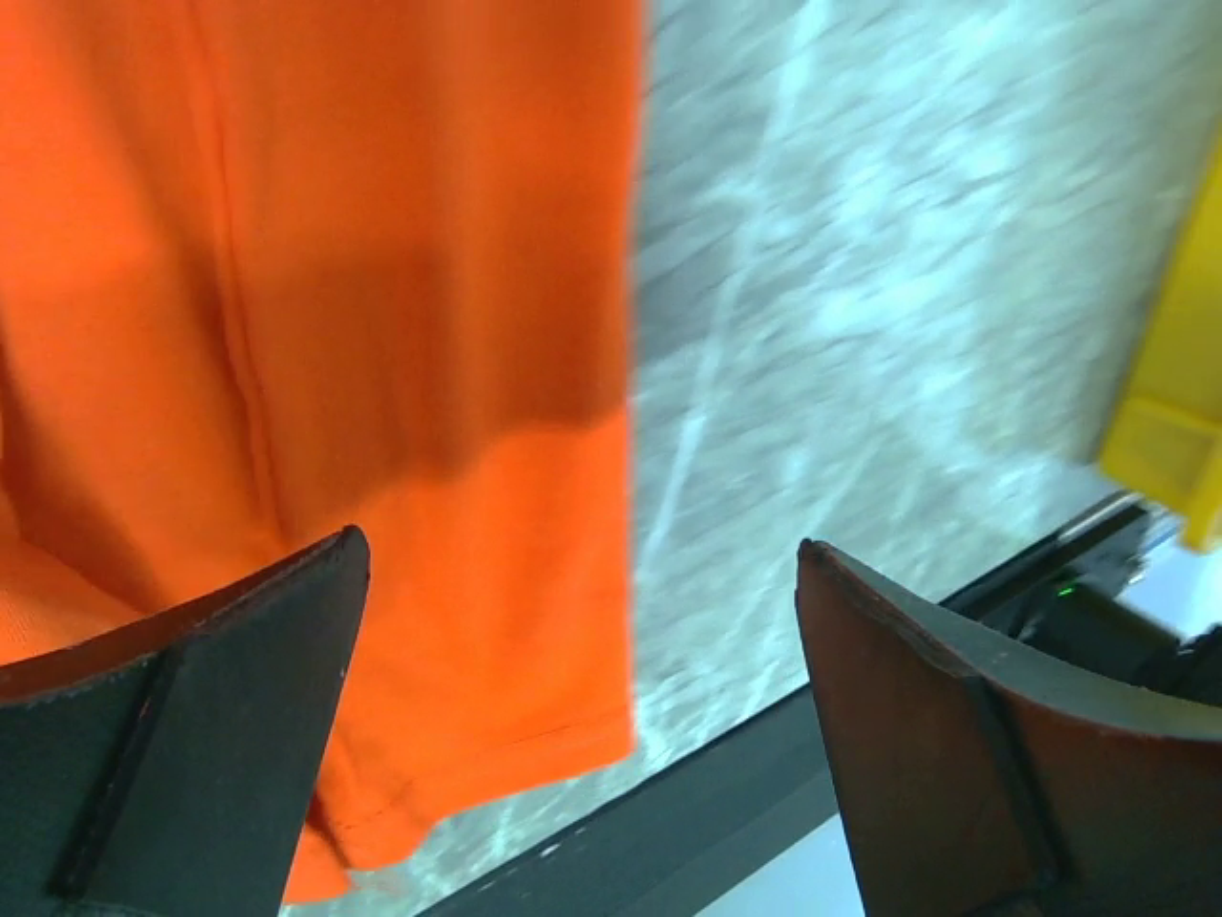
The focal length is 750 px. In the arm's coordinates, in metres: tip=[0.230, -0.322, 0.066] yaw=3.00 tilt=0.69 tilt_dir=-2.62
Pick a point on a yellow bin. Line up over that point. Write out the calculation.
Yellow bin: at (1165, 438)
Spot straight below the gripper: (478, 457)
Gap right in the picture ≈ 0.331 m
Gap up in the picture ≈ -0.064 m (as if seen from straight overhead; perspective puts the point's pixel above the landing spot)
Picture right, in the arm's axes = (cos(yaw), sin(yaw)) = (cos(3.00), sin(3.00)) = (-0.990, 0.141)
Picture up, in the arm's axes = (-sin(yaw), cos(yaw)) = (-0.141, -0.990)
Move = gap right * picture right + gap up * picture up = 0.331 * (-0.990, 0.141) + (-0.064) * (-0.141, -0.990) = (-0.319, 0.110) m
Goal = tip + move = (0.230, -0.322) + (-0.319, 0.110) = (-0.089, -0.212) m
Length of the move = sqrt((-0.319)^2 + 0.110^2) = 0.337 m
Lined up before moving (within 0.02 m)? 0.337 >= 0.02, so no
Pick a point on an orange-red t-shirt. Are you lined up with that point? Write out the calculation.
Orange-red t-shirt: at (316, 234)
Spot straight below the gripper: (478, 457)
Gap right in the picture ≈ -0.031 m
Gap up in the picture ≈ 0.058 m
Picture right, in the arm's axes = (cos(yaw), sin(yaw)) = (cos(3.00), sin(3.00)) = (-0.990, 0.141)
Picture up, in the arm's axes = (-sin(yaw), cos(yaw)) = (-0.141, -0.990)
Move = gap right * picture right + gap up * picture up = -0.031 * (-0.990, 0.141) + 0.058 * (-0.141, -0.990) = (0.023, -0.062) m
Goal = tip + move = (0.230, -0.322) + (0.023, -0.062) = (0.253, -0.384) m
Length of the move = sqrt(0.023^2 + (-0.062)^2) = 0.066 m
Lined up (within 0.02 m)? 0.066 >= 0.02, so no
